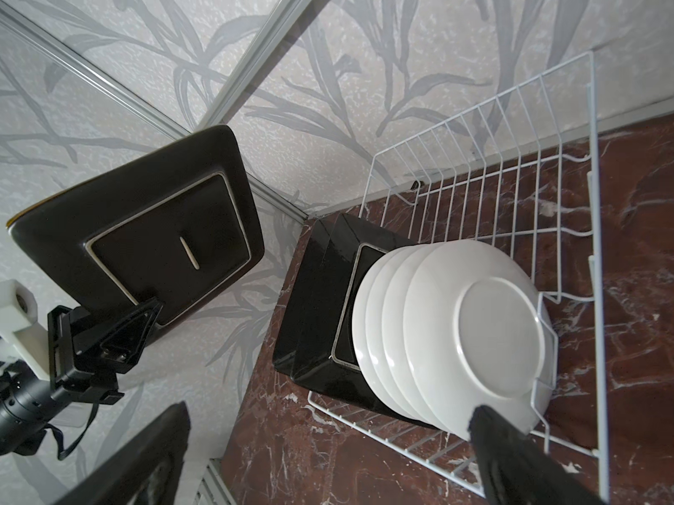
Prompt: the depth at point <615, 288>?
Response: roughly 32.9 cm

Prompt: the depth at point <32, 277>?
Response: roughly 57.1 cm

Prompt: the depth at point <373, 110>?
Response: roughly 54.3 cm

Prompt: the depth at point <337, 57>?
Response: roughly 47.2 cm

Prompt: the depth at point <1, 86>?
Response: roughly 56.0 cm

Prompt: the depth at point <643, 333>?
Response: roughly 30.0 cm

